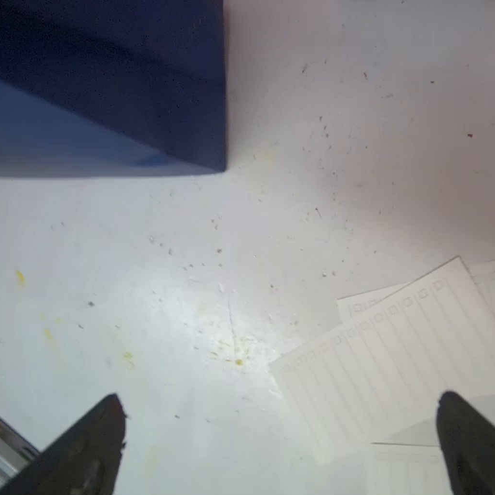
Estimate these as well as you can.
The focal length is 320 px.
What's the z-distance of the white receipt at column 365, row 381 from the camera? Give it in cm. 21.1 centimetres.
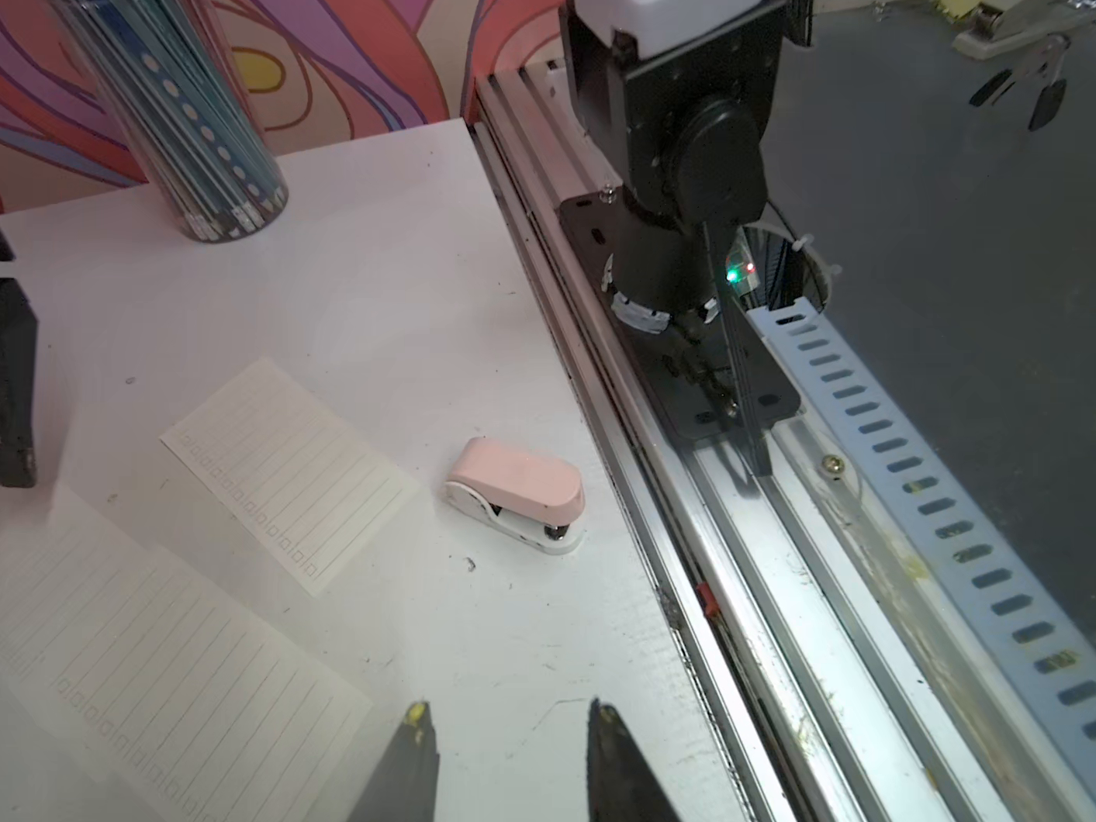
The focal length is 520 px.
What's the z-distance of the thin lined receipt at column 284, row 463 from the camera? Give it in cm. 27.6 centimetres.
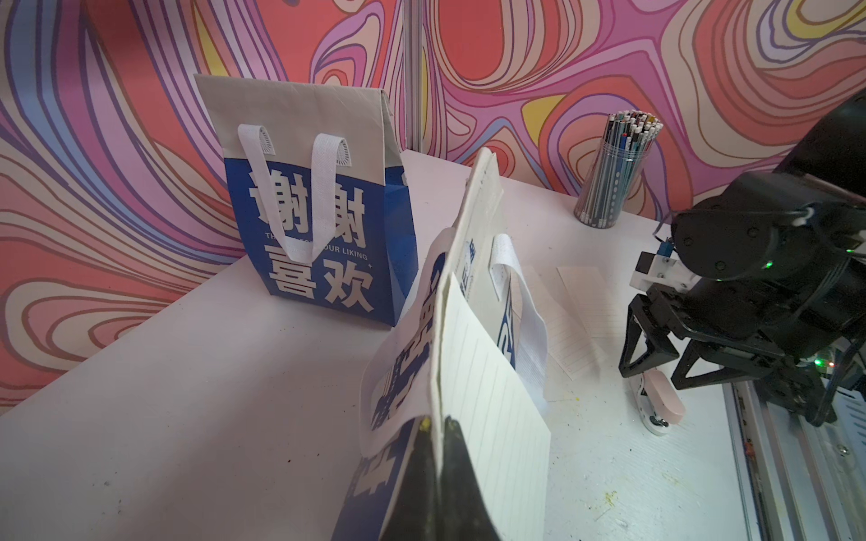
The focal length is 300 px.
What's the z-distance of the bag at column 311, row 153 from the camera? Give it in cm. 30.6 centimetres.
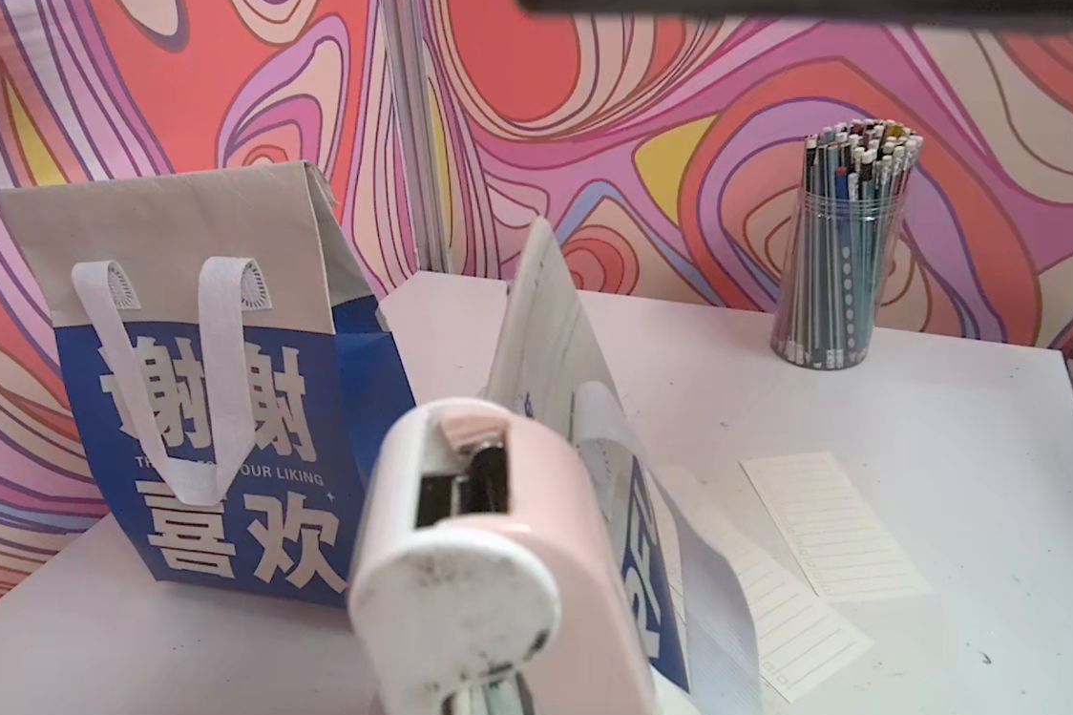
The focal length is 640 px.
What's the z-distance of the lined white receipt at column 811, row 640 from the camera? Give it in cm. 38.6 centimetres.
